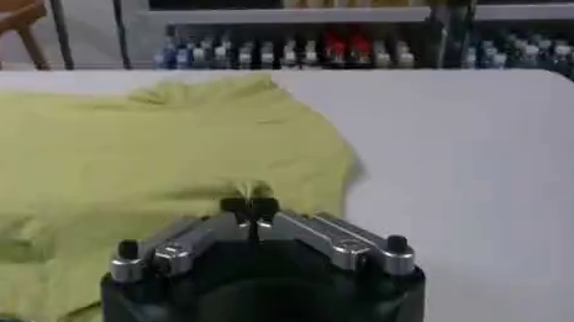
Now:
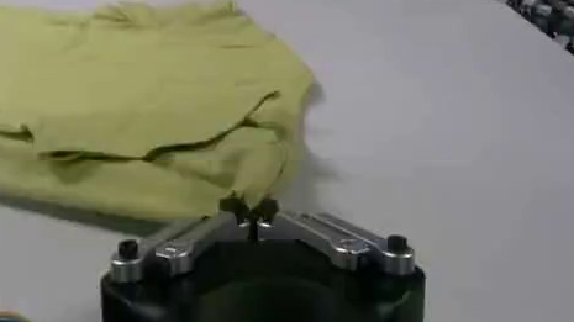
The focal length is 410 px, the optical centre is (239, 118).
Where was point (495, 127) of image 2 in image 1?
out of view
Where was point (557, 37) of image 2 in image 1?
out of view
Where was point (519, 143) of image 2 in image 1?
out of view
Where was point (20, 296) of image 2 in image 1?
out of view
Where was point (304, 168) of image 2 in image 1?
out of view
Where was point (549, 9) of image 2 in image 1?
out of view
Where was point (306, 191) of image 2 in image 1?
out of view
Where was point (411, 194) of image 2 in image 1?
out of view
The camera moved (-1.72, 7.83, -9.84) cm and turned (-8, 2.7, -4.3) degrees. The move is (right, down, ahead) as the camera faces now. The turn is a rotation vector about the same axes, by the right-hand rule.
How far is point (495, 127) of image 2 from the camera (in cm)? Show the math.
Match in image 1: out of view, so can't triangulate
Estimated depth ≈ 34.3 cm
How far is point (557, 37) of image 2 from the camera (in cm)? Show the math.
Match in image 1: out of view, so can't triangulate
Estimated depth ≈ 132.1 cm
